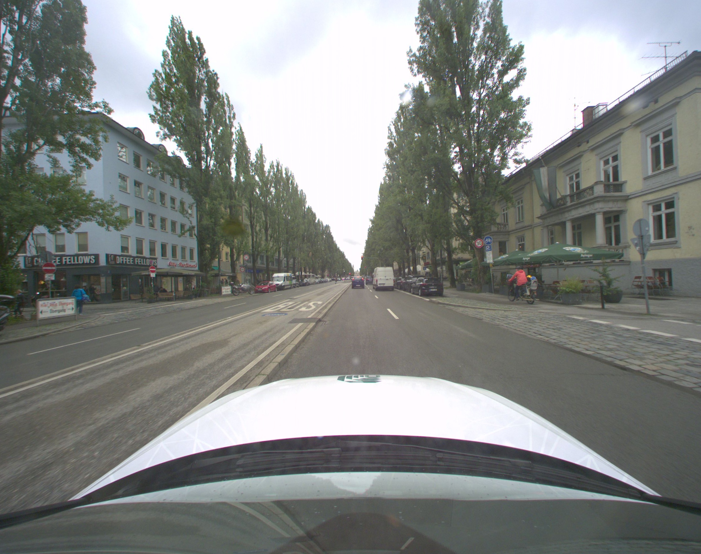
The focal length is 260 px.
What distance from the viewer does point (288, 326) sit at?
7.78 metres

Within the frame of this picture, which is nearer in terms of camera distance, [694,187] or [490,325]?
[490,325]

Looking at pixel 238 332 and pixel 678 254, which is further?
pixel 678 254

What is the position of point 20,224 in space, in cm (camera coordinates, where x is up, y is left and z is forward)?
(207, 1388, 1087)

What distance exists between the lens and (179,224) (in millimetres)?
33168

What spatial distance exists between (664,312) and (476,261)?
41.3ft

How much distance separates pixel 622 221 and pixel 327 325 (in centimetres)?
1913

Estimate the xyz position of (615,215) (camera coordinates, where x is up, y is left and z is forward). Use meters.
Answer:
(3.70, -16.35, 16.52)

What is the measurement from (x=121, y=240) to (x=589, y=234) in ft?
129

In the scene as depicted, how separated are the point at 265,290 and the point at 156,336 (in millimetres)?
24857

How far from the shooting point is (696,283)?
12.4m

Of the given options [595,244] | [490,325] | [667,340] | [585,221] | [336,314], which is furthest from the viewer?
[585,221]

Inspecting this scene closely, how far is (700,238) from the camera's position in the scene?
40.4 feet

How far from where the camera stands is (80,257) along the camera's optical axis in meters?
23.1

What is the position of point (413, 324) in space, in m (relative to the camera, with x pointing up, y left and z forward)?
(-1.50, -1.79, 8.09)

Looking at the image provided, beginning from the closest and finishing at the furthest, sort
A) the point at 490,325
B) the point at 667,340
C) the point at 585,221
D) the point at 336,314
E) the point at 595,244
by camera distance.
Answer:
1. the point at 667,340
2. the point at 490,325
3. the point at 336,314
4. the point at 595,244
5. the point at 585,221

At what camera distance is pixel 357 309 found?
1205 centimetres

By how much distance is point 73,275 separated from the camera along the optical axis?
76.1 ft

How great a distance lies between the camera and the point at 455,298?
1590 centimetres

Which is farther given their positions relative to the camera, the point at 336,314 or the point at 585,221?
the point at 585,221

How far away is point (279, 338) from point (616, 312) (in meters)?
10.8

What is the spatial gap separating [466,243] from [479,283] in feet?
10.8

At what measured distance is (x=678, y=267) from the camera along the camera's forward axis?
43.1ft
